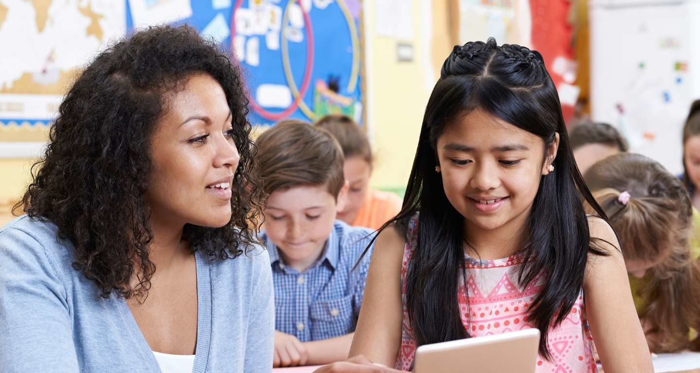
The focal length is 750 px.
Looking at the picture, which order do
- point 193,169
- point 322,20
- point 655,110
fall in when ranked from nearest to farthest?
point 193,169 < point 322,20 < point 655,110

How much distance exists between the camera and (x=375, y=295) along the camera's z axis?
1329mm

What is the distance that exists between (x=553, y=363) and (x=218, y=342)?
569mm

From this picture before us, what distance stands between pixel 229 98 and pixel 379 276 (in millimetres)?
411

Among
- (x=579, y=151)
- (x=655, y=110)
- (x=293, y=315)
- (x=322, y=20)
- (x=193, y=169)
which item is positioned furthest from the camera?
(x=655, y=110)

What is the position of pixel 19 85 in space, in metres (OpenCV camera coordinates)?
(-1.14, -0.35, 2.57)

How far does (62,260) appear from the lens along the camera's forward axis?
41.9 inches

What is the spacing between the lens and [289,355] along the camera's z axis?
173 cm

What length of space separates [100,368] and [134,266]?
167 mm

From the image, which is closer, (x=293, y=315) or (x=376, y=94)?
(x=293, y=315)

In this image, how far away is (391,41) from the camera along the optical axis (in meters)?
4.02

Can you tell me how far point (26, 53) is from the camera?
2.58 metres

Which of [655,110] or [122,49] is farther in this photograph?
[655,110]

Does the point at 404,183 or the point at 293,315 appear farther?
the point at 404,183

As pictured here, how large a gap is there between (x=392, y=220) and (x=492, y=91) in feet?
1.08

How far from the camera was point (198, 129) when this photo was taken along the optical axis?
3.66 ft

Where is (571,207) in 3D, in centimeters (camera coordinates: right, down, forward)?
(38, 4, 129)

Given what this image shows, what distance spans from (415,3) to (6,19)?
7.44 feet

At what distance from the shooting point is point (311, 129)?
2.04 meters

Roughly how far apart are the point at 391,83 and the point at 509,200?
290 cm

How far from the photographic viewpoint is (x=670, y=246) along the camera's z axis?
1.75 m

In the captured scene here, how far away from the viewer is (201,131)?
112cm

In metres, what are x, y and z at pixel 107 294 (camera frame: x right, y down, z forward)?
(-0.35, 0.15, 1.07)
